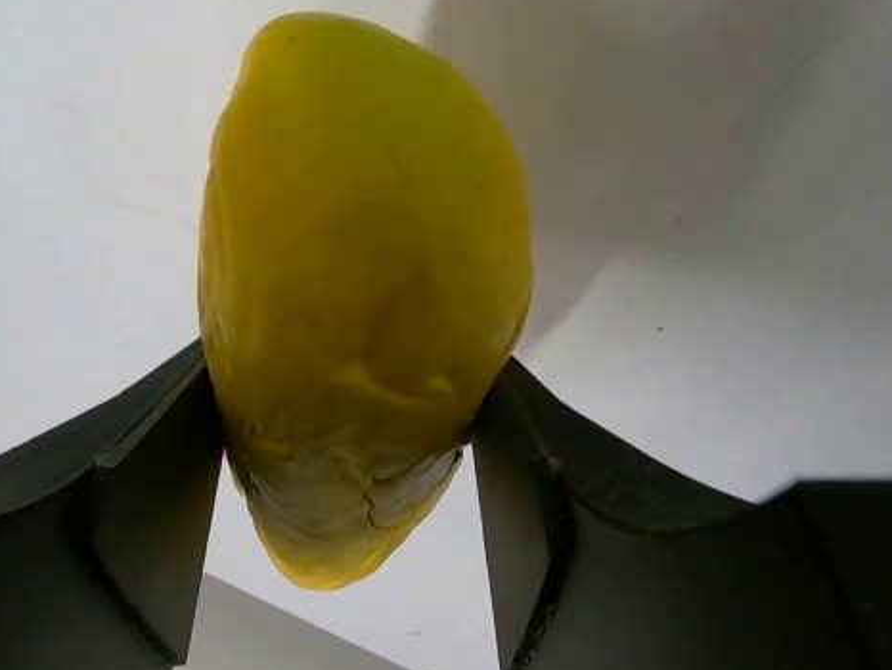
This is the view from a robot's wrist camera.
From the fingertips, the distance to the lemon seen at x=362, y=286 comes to 6.3 centimeters.
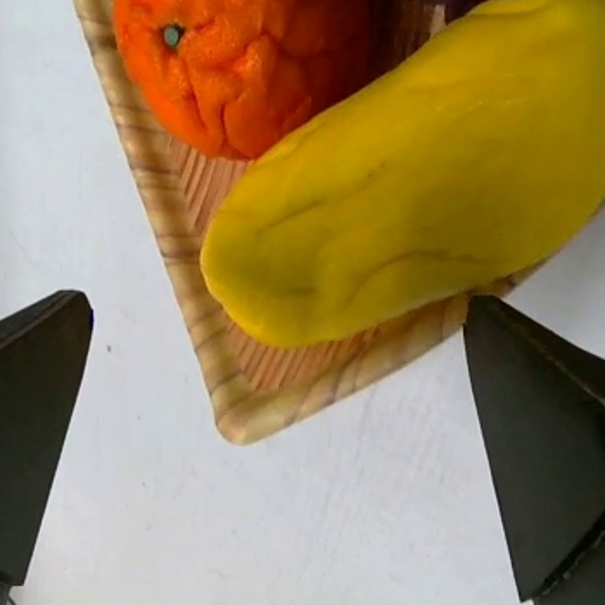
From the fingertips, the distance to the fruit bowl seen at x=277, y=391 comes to 5.2 centimeters.
